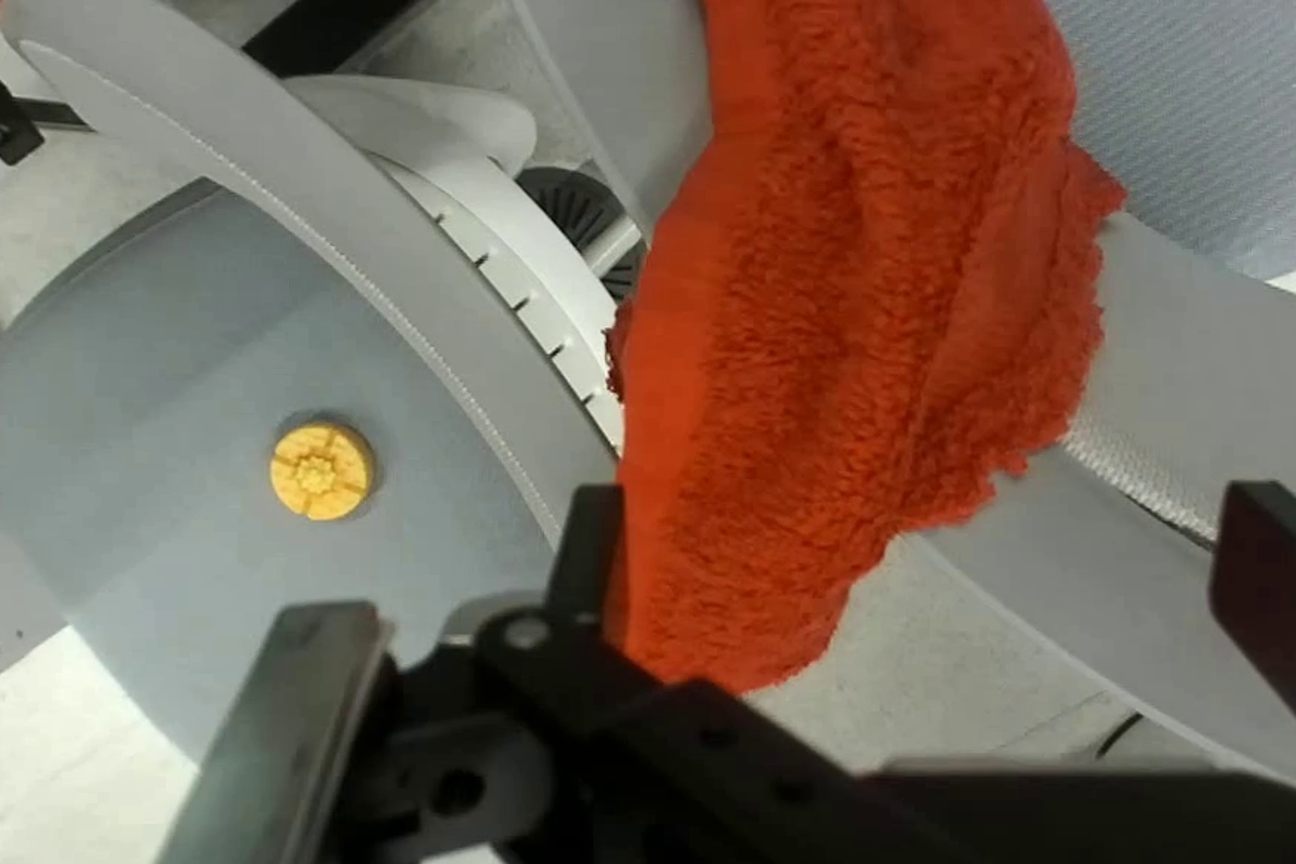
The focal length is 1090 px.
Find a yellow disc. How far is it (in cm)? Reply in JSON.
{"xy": [324, 455], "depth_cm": 78.2}
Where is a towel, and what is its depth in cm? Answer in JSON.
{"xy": [857, 332], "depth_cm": 20.6}
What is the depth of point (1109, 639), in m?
0.26
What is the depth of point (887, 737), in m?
1.28
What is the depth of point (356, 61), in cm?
108.2
